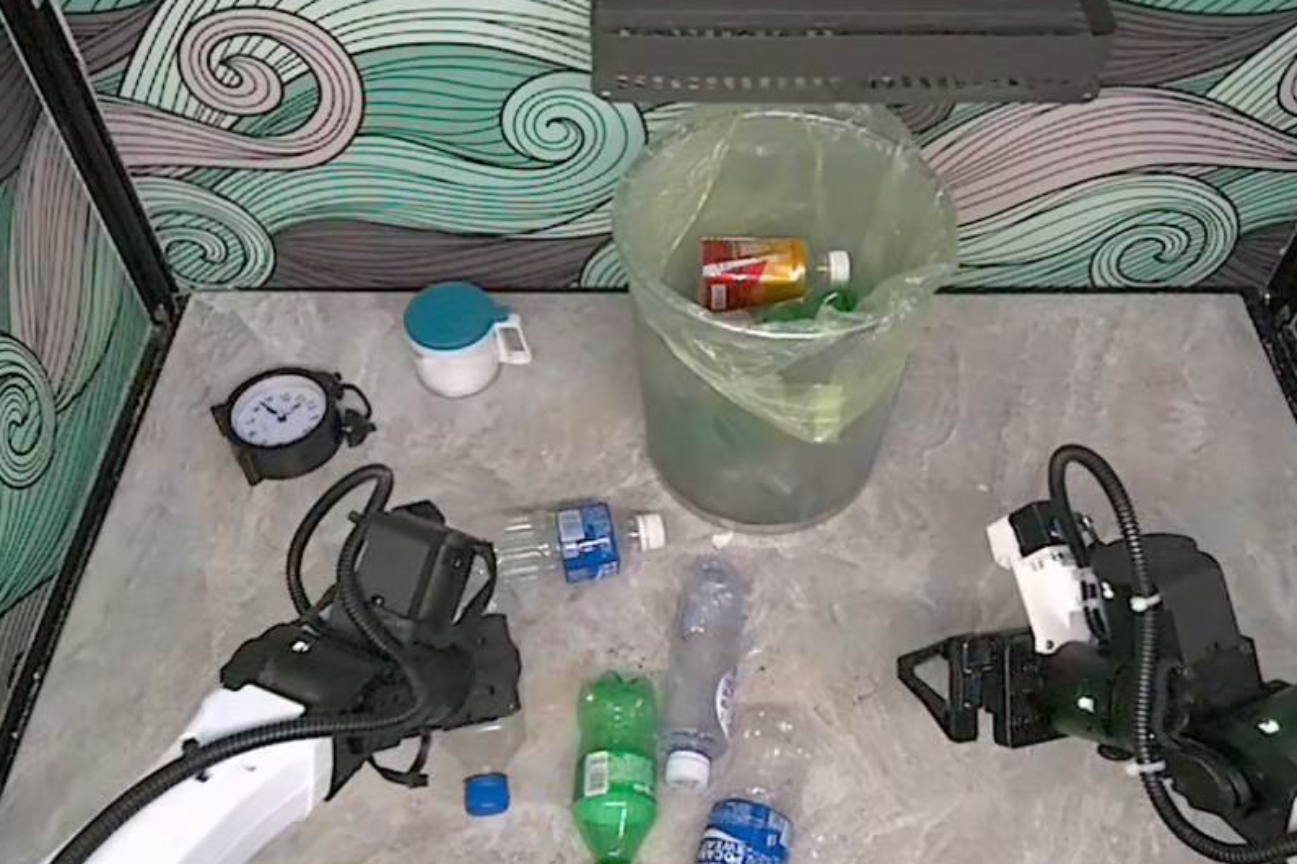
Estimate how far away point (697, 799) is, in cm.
89.3
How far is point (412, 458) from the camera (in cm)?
110.6
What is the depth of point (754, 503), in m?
1.026
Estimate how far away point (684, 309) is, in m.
0.836
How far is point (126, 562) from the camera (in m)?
1.027
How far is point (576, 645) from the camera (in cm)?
97.9
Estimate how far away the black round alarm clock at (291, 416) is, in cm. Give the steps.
Actual size ≈ 12.5 cm
Edge pixels: (234, 453), (348, 378)
Size in the image = √((348 − 234)² + (453 − 378)²) = 136 px
Focal length ≈ 1180 px
Distance from the camera = focal length × actual size ÷ size in the image = 1180 × 12.5 ÷ 136 = 108.5 cm
